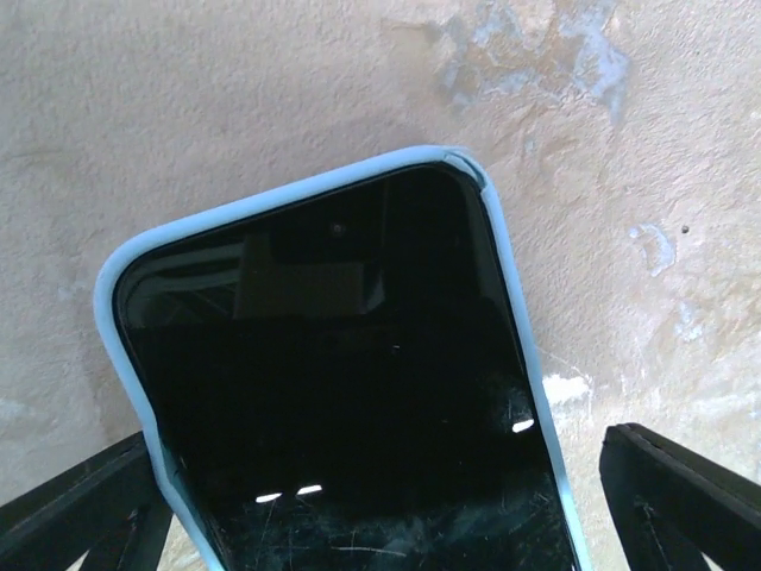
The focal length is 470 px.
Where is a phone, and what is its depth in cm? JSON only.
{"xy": [318, 342], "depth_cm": 9.3}
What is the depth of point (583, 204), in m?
0.104
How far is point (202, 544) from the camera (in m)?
0.097
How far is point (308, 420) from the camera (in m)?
0.095
